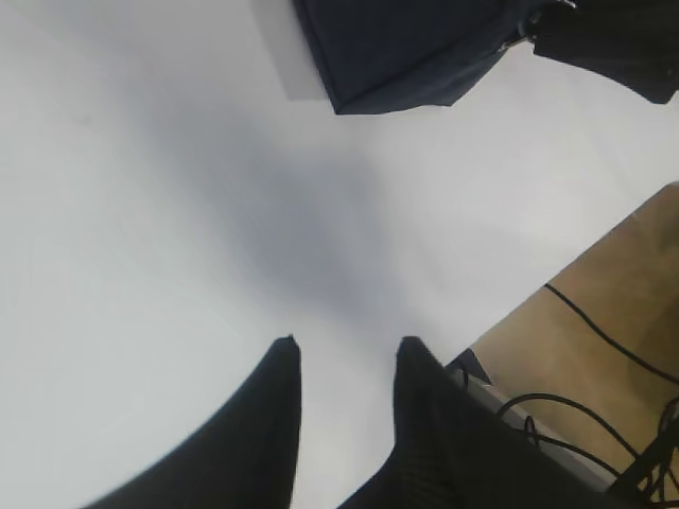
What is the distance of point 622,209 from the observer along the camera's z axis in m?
0.48

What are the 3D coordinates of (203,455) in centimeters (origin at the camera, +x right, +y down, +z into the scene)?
(-1.9, 3.0, 7.3)

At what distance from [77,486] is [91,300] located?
0.357 feet

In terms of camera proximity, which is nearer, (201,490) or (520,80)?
(201,490)

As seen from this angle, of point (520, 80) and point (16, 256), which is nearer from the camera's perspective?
point (16, 256)

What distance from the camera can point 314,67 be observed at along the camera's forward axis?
38.4cm

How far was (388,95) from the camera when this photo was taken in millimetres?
344

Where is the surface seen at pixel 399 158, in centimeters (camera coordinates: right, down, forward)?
(4.7, -6.1, 40.6)

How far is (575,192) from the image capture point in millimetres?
465

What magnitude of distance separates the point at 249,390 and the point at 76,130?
292mm

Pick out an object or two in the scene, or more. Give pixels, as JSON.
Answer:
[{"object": "bag", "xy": [402, 53]}]

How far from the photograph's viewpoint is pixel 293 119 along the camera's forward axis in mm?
378

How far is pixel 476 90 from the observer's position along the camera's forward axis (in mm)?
436

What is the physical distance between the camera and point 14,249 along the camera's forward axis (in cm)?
30.9

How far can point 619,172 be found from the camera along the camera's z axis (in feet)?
1.60

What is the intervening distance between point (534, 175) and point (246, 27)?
10.39 inches

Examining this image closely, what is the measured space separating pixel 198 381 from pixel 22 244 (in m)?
0.13

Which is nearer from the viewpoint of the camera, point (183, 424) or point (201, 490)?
point (201, 490)
